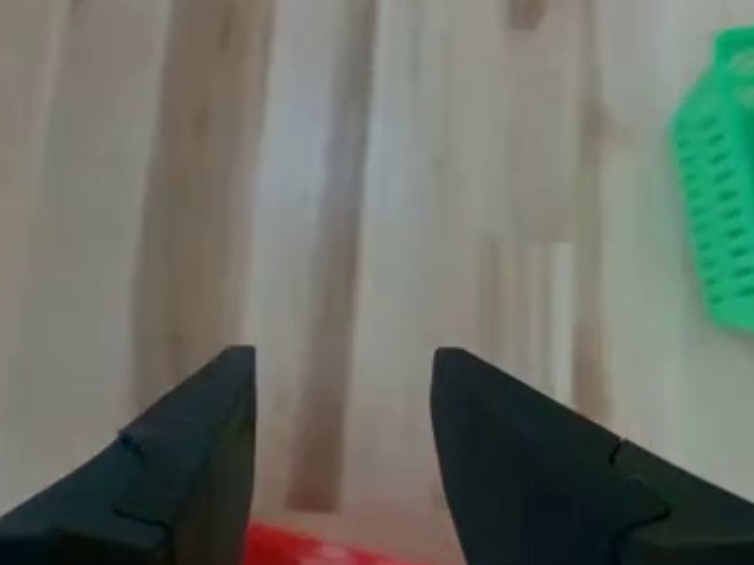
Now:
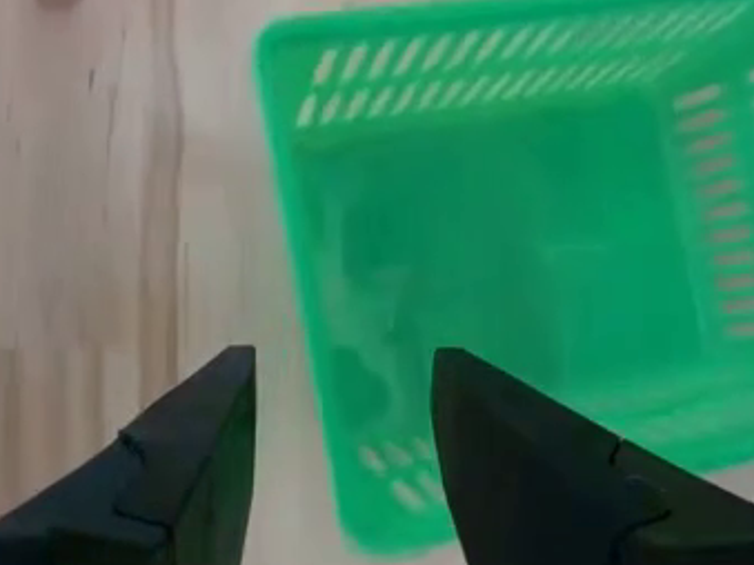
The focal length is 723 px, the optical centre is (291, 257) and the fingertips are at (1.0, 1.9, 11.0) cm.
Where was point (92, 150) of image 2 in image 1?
[548, 118]
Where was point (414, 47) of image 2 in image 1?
out of view
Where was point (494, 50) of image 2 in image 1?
out of view
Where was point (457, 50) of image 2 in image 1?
out of view
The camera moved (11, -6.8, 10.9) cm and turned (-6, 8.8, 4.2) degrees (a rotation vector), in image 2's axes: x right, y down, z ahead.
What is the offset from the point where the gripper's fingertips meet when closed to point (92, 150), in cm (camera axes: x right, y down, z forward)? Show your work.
In image 1: (548, 118)
Lens distortion: small
Corrected for the turn = (548, 118) rotated by (6, -8.8, -4.2) degrees = (420, 31)
Parallax in x = 420 - 92 = 328 px
Pixels from centre = 420 - 291 = 129 px
Depth = (focal length * move right - pixels from centre * move ahead) / parallax = (723 * 11 - 129 * 10.9) / 328 = (7953 - 1406.1) / 328 = 6546.9 / 328 = 20.0 cm
Right of the camera = (x - centre x) * depth / focal length = (92 - 291) * 20.0 / 723 = -5.5 cm
Down from the camera = (y - centre y) * depth / focal length = (150 - 257) * 20.0 / 723 = -3.0 cm
From the fingertips = (right, down, depth) - fingertips = (-5.5, -3.0, 20.0) - (1.0, 1.9, 11.0) = (-6.5, -4.9, 9.0) cm
Between the fingers? no
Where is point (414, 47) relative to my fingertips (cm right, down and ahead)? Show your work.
In image 1: out of view, so can't triangulate
Estimated depth ≈ 16.8 cm
Right of the camera = (x - centre x) * depth / focal length = (414 - 291) * 16.8 / 723 = 2.9 cm
Down from the camera = (y - centre y) * depth / focal length = (47 - 257) * 16.8 / 723 = -4.9 cm
From the fingertips = (right, down, depth) - fingertips = (2.9, -4.9, 16.8) - (1.0, 1.9, 11.0) = (1.9, -6.8, 5.8) cm
Between the fingers? no
